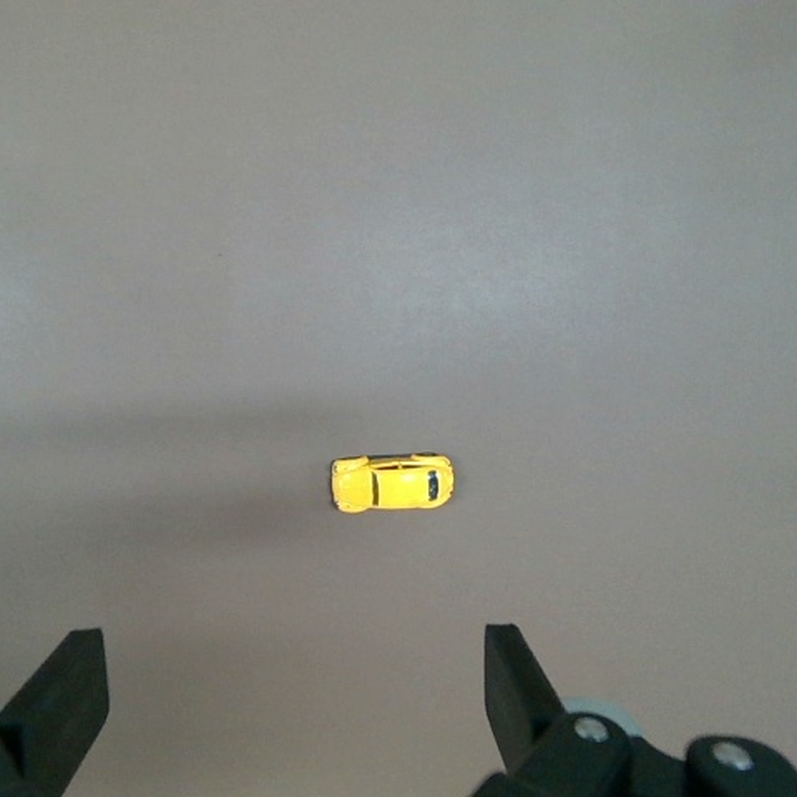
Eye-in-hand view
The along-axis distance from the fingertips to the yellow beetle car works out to 15 inches.
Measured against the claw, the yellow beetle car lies right.
